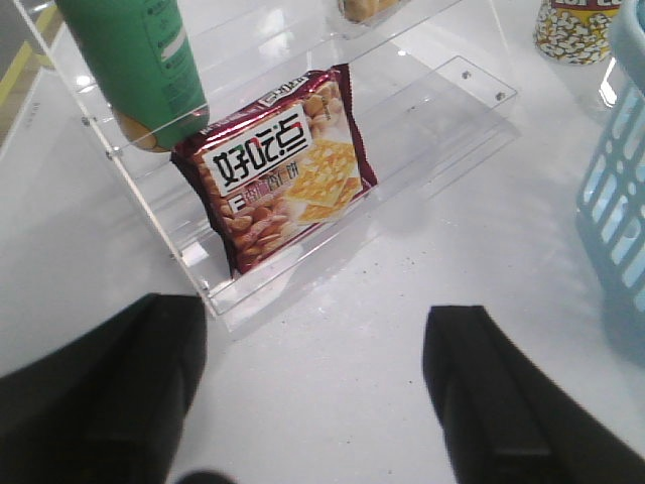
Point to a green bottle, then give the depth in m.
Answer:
(136, 67), 0.305 m

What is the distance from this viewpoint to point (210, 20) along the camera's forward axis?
0.638m

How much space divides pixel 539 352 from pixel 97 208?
15.76 inches

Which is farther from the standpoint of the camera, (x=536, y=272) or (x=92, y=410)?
(x=536, y=272)

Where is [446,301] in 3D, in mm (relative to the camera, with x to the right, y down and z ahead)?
(98, 65, 392)

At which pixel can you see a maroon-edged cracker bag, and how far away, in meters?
(277, 166), 0.361 meters

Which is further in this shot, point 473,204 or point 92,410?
point 473,204

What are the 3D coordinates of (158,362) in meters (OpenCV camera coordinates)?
(-0.030, 0.026, 0.090)

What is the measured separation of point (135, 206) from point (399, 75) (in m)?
0.314

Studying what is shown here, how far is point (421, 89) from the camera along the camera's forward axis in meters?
0.538

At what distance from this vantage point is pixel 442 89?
1.757 ft

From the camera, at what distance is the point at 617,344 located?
365mm

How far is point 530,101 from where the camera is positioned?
51.6cm

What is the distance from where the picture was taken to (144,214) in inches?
18.15

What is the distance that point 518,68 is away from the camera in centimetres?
54.7

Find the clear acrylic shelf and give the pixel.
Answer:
(443, 110)

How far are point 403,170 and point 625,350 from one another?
230 millimetres

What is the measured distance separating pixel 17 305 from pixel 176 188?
0.164 meters

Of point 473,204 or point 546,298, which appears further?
point 473,204

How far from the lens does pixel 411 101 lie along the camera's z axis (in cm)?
52.9
